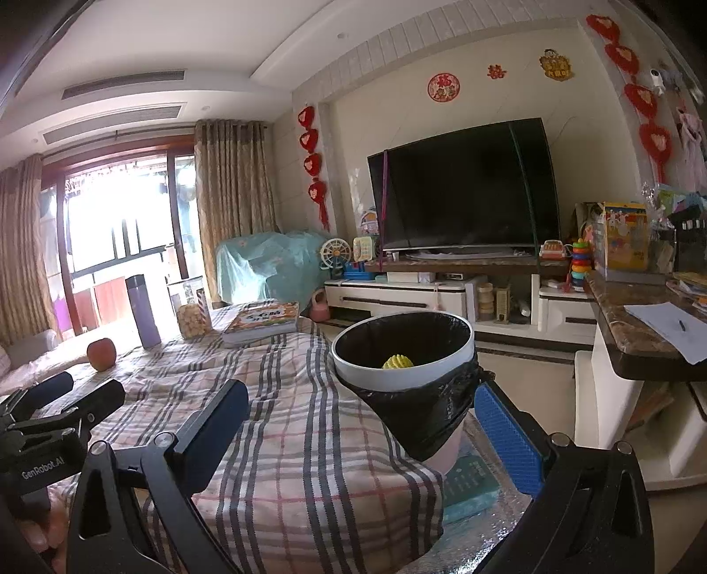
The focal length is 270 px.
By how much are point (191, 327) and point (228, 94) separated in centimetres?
247.2

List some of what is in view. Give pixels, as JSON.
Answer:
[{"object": "trash bin", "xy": [460, 349]}]

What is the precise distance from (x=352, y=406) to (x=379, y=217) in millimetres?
1679

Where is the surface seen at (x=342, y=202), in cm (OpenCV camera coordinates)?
(-15.1, -89.4, 230.8)

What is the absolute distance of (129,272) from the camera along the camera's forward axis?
2.84 meters

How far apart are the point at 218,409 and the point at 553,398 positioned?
109.7 centimetres

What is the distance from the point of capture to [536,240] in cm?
108.1

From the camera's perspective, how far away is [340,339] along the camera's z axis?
0.41 metres

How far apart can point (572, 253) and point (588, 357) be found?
1.625ft

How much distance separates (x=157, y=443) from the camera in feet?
0.19

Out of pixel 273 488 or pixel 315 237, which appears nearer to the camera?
pixel 273 488

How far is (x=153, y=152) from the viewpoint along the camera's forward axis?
197.5 cm

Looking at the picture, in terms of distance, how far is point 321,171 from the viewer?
2218mm

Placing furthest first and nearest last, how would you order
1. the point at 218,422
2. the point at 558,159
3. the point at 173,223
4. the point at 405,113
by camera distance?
the point at 173,223, the point at 405,113, the point at 558,159, the point at 218,422

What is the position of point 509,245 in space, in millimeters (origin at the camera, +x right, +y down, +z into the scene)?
(805, -312, 1285)

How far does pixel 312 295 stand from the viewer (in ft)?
7.02

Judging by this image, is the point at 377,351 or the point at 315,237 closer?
the point at 377,351

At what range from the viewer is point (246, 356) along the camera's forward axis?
1.373 ft
